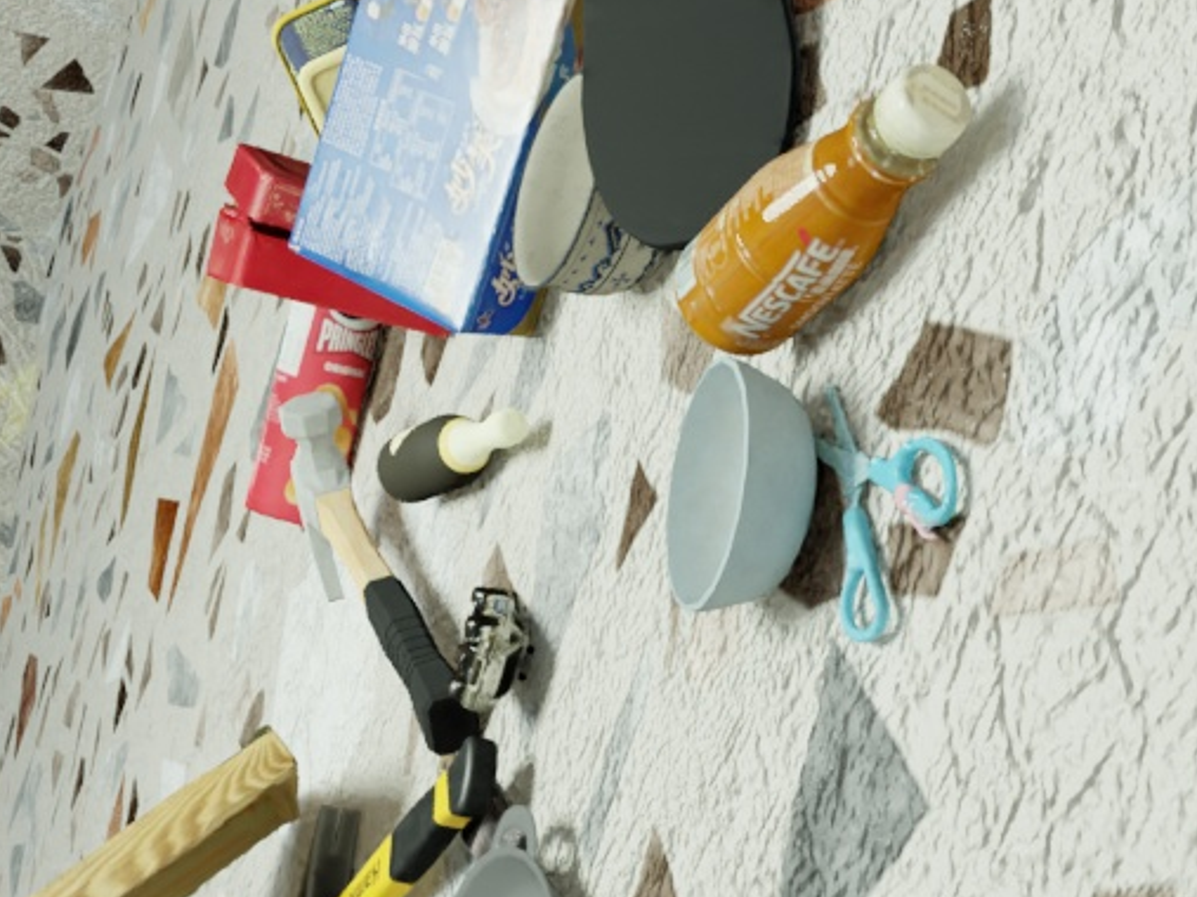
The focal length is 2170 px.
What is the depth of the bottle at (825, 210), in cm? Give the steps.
Edges: (696, 335), (956, 76)
Actual span: about 14.7 cm
Span in pixels = sqrt((956 - 696)^2 + (335 - 76)^2) = 367 px
Depth = focal length * actual span / span in pixels = 2170 * 14.7 / 367 = 86.9 cm
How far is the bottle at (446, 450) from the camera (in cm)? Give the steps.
Edges: (381, 484), (523, 414)
Actual span: about 9.3 cm
Span in pixels = sqrt((523 - 381)^2 + (484 - 414)^2) = 158 px
Depth = focal length * actual span / span in pixels = 2170 * 9.3 / 158 = 127.7 cm
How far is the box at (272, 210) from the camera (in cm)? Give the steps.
Edges: (205, 270), (448, 332)
Actual span: about 16.7 cm
Span in pixels = sqrt((448 - 205)^2 + (332 - 270)^2) = 251 px
Depth = focal length * actual span / span in pixels = 2170 * 16.7 / 251 = 144.4 cm
